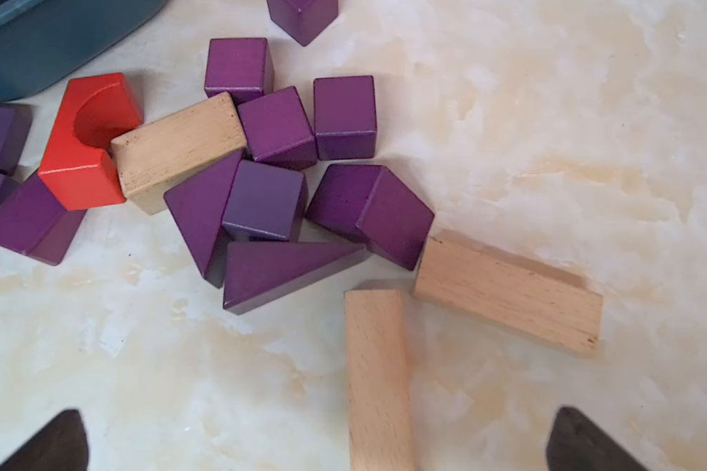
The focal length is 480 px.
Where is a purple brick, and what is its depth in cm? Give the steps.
Pixel: (363, 206)
Edge pixels: (358, 242), (393, 173)
Size in pixels = √((393 - 358)² + (242 - 173)²) = 77 px
Actual size ≈ 3.2 cm
Depth = focal length × actual size / size in pixels = 480 × 3.2 / 77 = 19.9 cm
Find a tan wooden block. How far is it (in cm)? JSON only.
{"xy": [515, 292], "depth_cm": 20.2}
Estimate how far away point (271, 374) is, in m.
0.209
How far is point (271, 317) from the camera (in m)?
0.218
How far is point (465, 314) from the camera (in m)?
0.206
